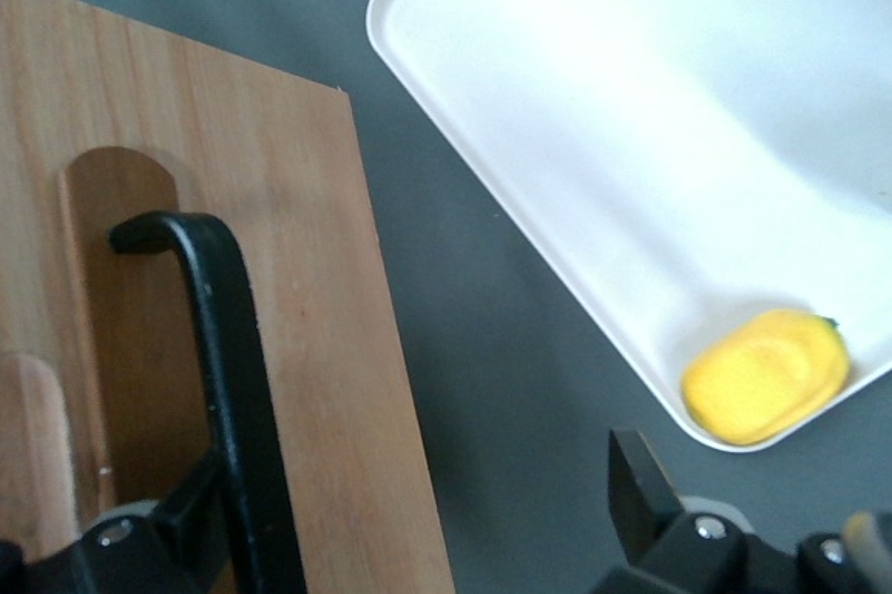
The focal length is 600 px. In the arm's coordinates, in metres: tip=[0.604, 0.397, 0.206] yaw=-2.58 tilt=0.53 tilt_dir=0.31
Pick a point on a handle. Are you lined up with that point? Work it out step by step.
Handle: pixel (229, 360)
Going straight down, the gripper lands at: (428, 441)
Gap right in the image ≈ -0.014 m
Gap up in the image ≈ 0.029 m
Image right, in the arm's axes = (cos(yaw), sin(yaw)) = (cos(-2.58), sin(-2.58)) = (-0.846, -0.533)
Image up, in the arm's axes = (-sin(yaw), cos(yaw)) = (0.533, -0.846)
Move = gap right × image right + gap up × image up = -0.014 × (-0.846, -0.533) + 0.029 × (0.533, -0.846) = (0.027, -0.017) m
New position = tip + move = (0.604, 0.397) + (0.027, -0.017) = (0.631, 0.380) m
Distance to move = √(0.027² + (-0.017)²) = 0.032 m
Lined up (within 0.02 m)? 0.032 ≥ 0.02, so no
